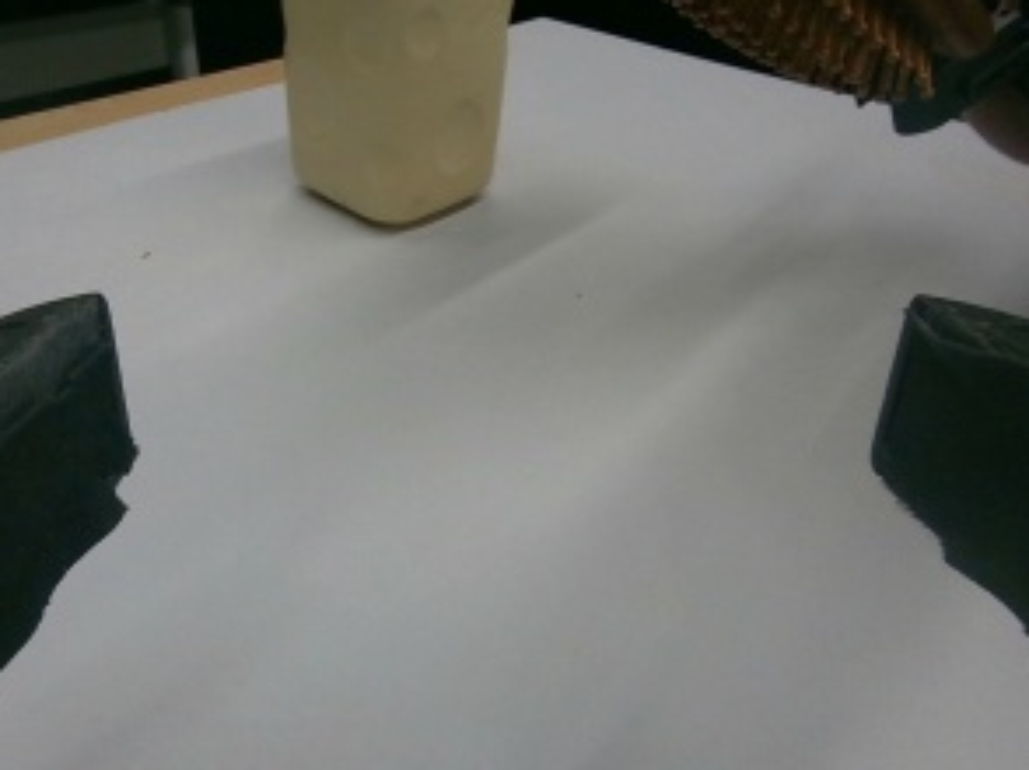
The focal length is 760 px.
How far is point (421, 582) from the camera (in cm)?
20.1
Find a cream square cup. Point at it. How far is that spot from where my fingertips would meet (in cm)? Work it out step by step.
Where the fingertips would meet: at (481, 317), depth ≈ 10.8 cm
Cream square cup: at (397, 75), depth ≈ 30.7 cm
Ahead = object depth − fingertip depth = 30.7 − 10.8 = 19.9 cm
Right of the fingertips ≈ -2.5 cm
Down from the fingertips ≈ -10.7 cm
Distance = √(ahead² + right² + down²) = √(19.9² + (-2.5)² + (-10.7)²) = 22.7 cm
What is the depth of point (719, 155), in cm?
46.3
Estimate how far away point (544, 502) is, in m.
0.228
